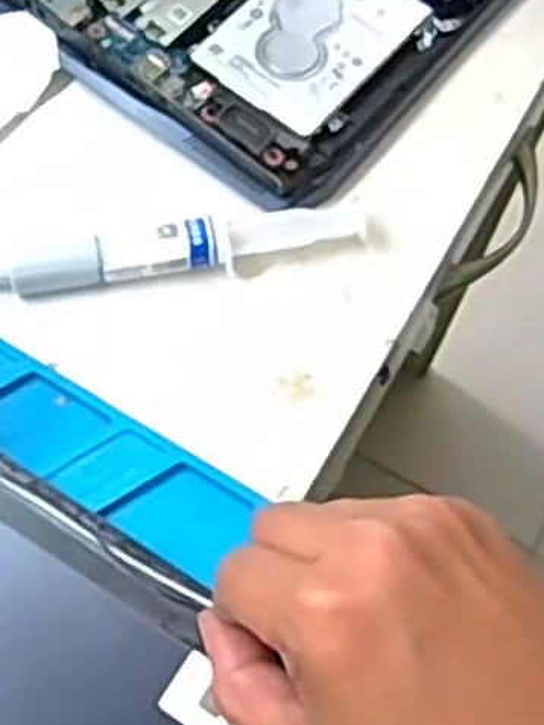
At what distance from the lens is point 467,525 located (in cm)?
33.0

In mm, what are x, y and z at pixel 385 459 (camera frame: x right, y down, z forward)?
(124, 106, 1218)

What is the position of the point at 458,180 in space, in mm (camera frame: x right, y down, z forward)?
(85, -84, 495)

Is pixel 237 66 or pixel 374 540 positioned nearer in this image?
pixel 374 540

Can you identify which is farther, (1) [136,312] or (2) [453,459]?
(2) [453,459]

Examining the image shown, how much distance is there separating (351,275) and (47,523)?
168 millimetres

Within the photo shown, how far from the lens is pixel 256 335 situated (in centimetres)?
45.3

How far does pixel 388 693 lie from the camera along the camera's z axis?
0.30 metres

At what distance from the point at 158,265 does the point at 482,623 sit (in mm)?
207

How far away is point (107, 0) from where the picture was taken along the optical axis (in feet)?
1.61

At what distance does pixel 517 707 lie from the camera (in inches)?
11.94

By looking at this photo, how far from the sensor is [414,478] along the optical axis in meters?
1.22

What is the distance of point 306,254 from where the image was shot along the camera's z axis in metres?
0.47

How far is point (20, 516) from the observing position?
15.87 inches

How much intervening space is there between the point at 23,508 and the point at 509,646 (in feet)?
0.61

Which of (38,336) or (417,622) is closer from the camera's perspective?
(417,622)

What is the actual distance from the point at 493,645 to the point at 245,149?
243 mm

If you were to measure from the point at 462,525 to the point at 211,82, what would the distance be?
0.798 ft

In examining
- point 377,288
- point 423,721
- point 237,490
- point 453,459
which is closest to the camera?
point 423,721

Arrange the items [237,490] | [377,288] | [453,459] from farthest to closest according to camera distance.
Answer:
[453,459] > [377,288] > [237,490]

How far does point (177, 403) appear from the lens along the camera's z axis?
1.456 ft

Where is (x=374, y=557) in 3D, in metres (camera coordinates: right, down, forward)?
(0.028, 0.053, 0.307)

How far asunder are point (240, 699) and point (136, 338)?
0.527 ft
